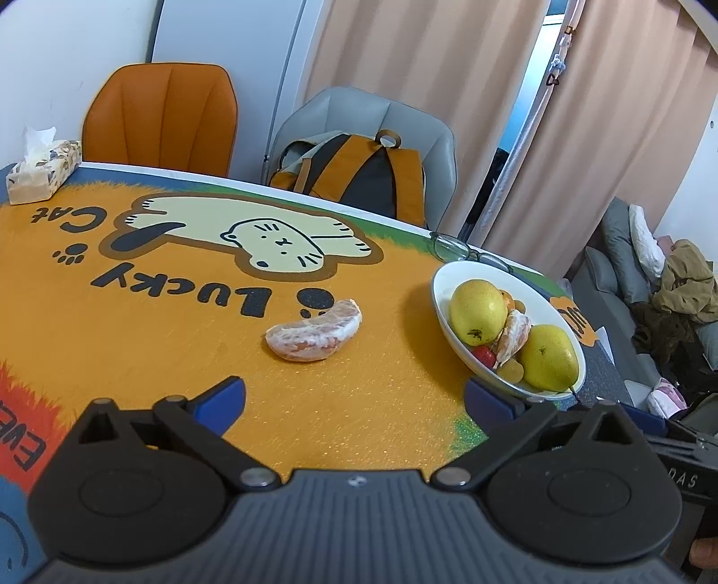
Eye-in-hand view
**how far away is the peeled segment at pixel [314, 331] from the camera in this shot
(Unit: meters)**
0.263 m

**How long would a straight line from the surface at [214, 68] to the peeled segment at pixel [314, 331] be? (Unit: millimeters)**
955 mm

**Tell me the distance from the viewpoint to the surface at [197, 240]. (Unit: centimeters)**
34.0 cm

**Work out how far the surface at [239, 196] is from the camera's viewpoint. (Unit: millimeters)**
442 mm

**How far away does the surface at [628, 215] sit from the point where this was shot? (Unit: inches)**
62.7 in

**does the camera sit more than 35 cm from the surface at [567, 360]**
no

